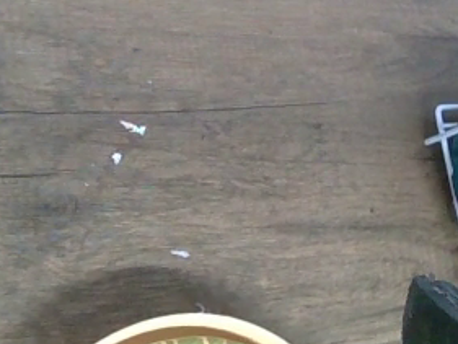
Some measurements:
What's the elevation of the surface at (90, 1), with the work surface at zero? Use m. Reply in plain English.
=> Its height is 0.000m.
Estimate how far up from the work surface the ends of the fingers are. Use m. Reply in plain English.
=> I'd estimate 0.220m.
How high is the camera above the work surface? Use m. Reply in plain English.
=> It's 0.313m up.
